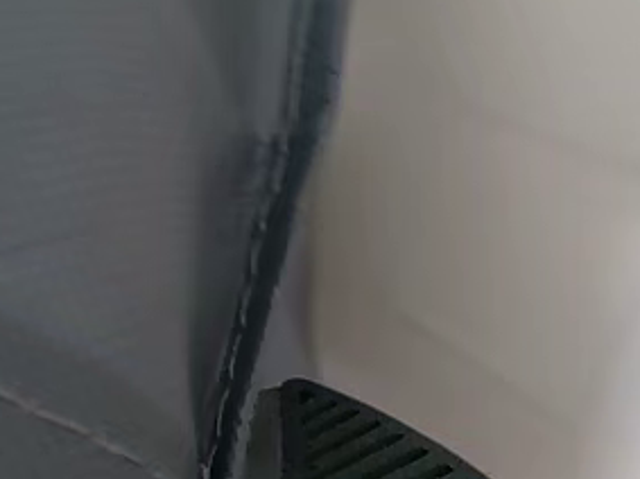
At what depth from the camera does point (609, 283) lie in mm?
185

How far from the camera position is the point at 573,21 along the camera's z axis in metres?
0.202

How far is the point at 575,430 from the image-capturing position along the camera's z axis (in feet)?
0.603

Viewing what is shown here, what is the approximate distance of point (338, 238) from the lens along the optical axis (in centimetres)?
24.4

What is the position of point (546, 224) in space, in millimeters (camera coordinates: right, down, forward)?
(49, -3, 198)

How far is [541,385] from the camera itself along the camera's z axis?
19.1 centimetres

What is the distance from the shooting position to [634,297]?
0.591ft

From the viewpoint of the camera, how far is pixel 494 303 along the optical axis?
0.669 ft

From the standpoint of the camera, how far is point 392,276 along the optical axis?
0.227 m

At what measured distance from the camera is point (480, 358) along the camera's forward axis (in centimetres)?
20.4
